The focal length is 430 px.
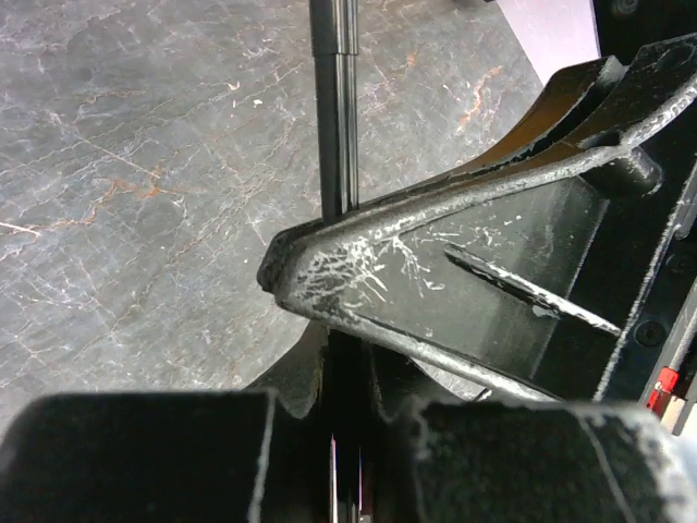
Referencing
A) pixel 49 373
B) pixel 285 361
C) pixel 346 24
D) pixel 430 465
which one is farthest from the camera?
pixel 49 373

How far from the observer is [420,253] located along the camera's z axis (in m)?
0.089

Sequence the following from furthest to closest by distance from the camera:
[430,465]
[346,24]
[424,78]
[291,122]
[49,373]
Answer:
[424,78] > [291,122] > [49,373] > [346,24] > [430,465]

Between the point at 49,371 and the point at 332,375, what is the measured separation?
25.8 cm

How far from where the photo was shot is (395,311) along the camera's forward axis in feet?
0.290

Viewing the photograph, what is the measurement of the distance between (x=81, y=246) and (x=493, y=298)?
0.292 m

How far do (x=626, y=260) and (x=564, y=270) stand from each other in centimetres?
1.4

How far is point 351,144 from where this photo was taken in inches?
3.23

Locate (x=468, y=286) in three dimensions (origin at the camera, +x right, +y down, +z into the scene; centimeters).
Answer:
(2.5, 0.5, 9.6)

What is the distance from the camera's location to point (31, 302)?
267mm

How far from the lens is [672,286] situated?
0.099 metres

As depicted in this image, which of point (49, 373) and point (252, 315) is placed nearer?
point (49, 373)

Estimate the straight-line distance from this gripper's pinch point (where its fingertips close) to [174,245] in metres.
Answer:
0.221

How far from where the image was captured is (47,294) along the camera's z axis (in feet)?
0.895

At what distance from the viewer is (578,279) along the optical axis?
111 mm

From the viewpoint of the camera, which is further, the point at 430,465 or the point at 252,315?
the point at 252,315

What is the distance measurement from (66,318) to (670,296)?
316 millimetres

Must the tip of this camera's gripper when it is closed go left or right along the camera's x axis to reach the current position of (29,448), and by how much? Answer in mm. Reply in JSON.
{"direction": "left", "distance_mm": 23}

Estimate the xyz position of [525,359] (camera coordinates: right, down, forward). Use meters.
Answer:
(0.043, 0.024, 0.107)

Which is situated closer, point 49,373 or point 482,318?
point 482,318

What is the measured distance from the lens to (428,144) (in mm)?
499

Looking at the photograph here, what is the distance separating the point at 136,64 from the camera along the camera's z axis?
0.347 meters

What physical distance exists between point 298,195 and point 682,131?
1.038 feet

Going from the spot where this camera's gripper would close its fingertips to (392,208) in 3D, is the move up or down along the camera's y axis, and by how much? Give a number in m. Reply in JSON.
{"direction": "up", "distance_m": 0.031}

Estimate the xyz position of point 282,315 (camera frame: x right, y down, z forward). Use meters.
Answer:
(-0.059, 0.043, 0.349)

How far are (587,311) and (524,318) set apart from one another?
0.017m

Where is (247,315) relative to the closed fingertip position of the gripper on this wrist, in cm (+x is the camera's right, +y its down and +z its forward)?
(-8.2, 2.2, 18.6)
